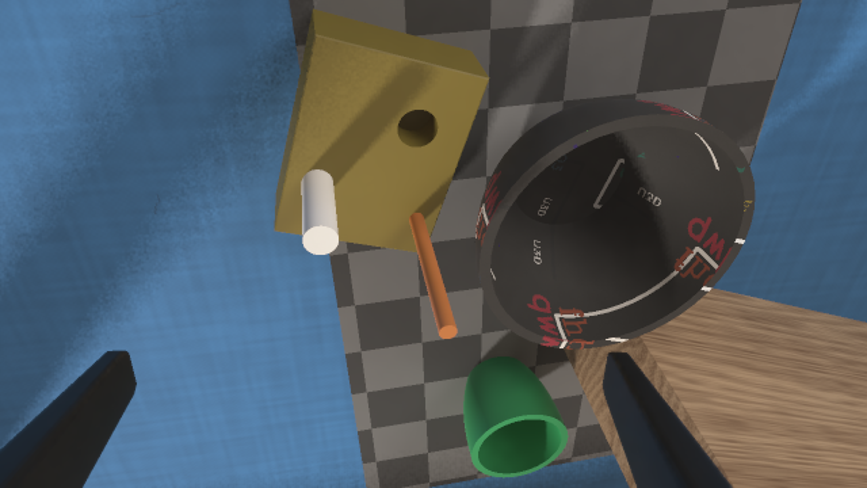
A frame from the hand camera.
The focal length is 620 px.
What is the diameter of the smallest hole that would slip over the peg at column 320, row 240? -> 12 mm
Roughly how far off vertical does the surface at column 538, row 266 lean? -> 30°
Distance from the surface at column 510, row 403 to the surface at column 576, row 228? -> 94 mm
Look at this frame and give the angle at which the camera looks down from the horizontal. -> 52°
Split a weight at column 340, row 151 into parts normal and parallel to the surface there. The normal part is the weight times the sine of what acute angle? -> 90°
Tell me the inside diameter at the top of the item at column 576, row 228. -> 99 mm
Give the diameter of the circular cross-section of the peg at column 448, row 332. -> 6 mm
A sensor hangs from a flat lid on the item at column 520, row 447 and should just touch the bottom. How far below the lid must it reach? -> 40 mm
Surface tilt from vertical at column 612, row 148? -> 89°
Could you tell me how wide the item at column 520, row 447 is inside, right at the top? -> 44 mm
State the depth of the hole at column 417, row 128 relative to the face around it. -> 14 mm
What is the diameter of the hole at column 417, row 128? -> 15 mm
